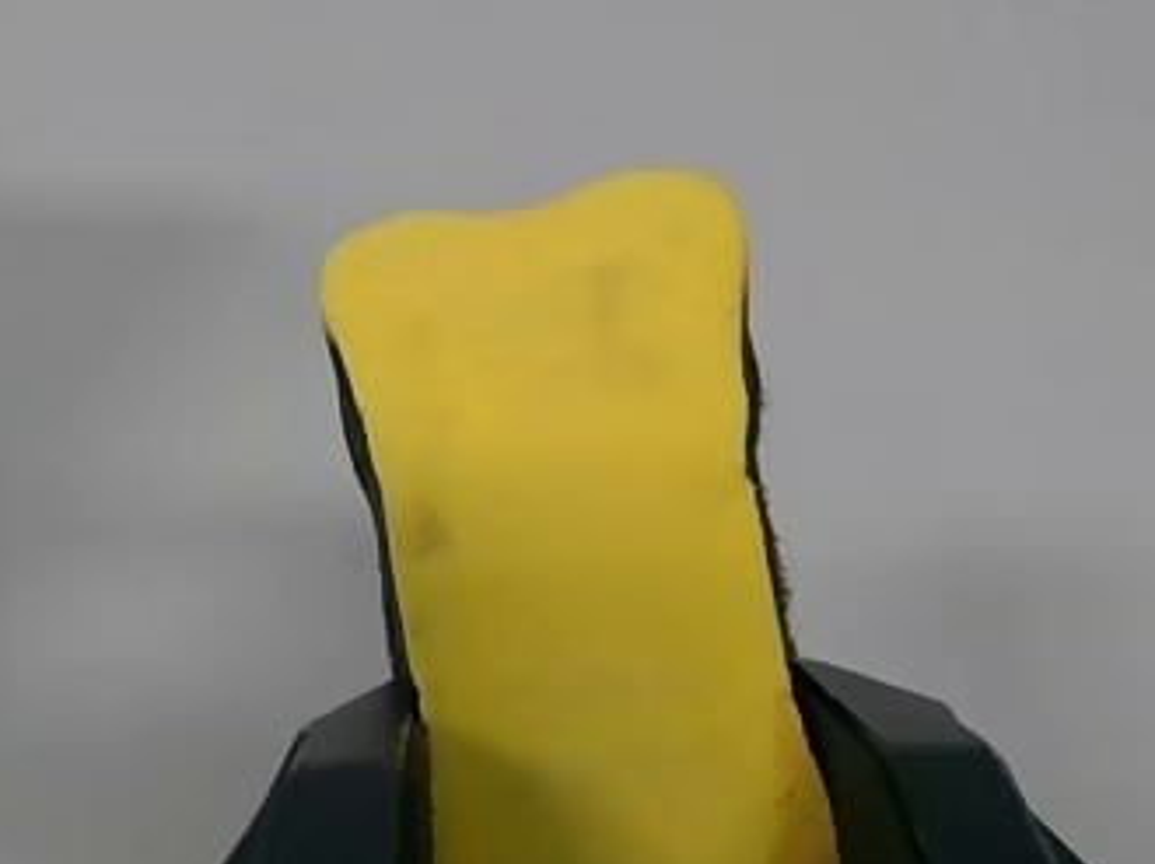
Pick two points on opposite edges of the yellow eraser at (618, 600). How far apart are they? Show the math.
Physical size ≈ 2.6 cm
Opposite edges: (404, 637), (773, 575)
Size in the image = √((773 - 404)² + (637 - 575)²) = 374 px
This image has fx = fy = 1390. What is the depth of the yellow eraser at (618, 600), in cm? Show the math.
Depth = focal length × physical size / size in the image = 1390 × 2.6 / 374 = 9.7 cm
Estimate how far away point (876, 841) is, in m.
0.08
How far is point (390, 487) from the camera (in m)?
0.10
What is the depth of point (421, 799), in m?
0.09
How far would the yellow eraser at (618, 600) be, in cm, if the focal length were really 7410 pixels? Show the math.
Depth = focal length × physical size / size in the image = 7410 × 2.6 / 374 = 51.5 cm
